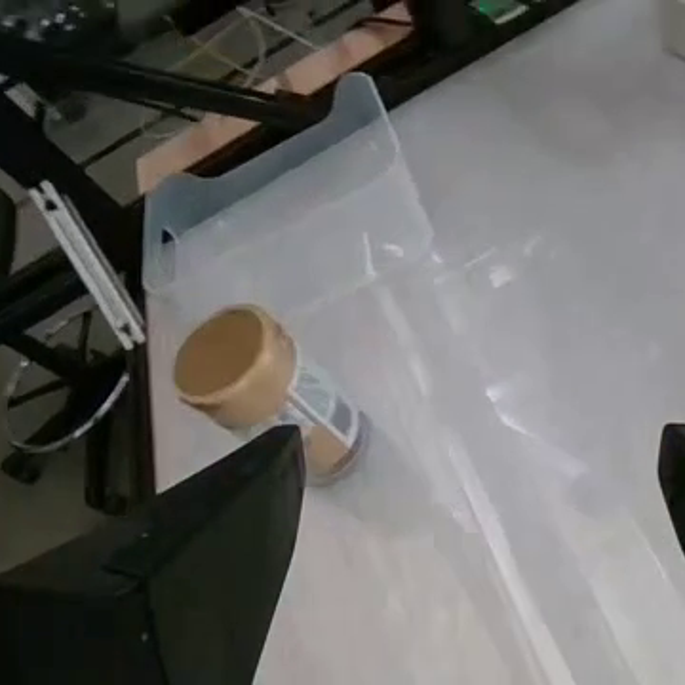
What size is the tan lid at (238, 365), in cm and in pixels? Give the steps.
True size ≈ 5.4 cm
Opposite edges: (208, 413), (269, 317)
Apparent size = √((269 - 208)² + (413 - 317)²) = 114 px
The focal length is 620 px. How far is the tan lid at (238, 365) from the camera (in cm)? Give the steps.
Distance from the camera = focal length × true size / apparent size = 620 × 5.4 / 114 = 29.4 cm
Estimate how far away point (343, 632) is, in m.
0.32
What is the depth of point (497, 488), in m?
0.34
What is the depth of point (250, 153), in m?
0.61
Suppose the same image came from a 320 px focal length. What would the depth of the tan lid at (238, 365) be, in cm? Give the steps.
Distance from the camera = focal length × true size / apparent size = 320 × 5.4 / 114 = 15.2 cm
